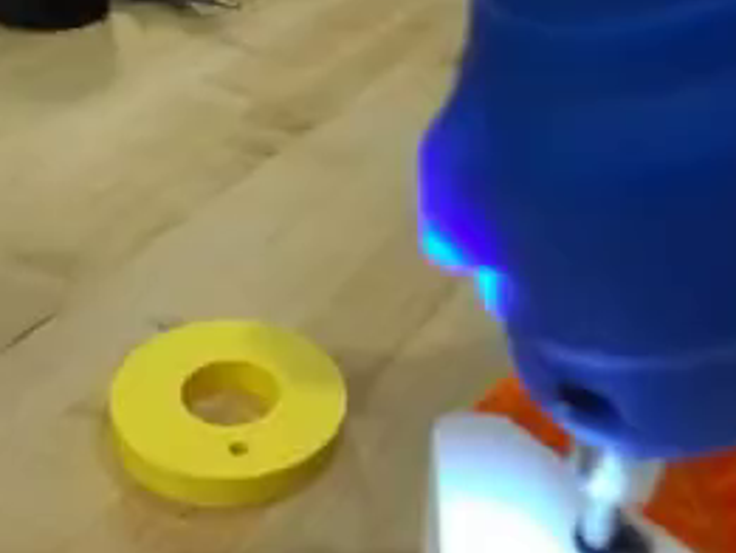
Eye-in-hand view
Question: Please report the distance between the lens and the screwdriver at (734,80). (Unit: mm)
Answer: That's 91 millimetres.

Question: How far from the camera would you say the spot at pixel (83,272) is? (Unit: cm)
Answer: 47.1 centimetres.

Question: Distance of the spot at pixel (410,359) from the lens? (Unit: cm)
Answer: Depth: 43.9 centimetres.

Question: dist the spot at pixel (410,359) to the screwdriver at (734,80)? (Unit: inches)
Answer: Around 13.9 inches, point to point.

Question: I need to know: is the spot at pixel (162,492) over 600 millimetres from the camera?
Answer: no

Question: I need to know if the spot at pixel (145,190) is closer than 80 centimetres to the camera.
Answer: yes

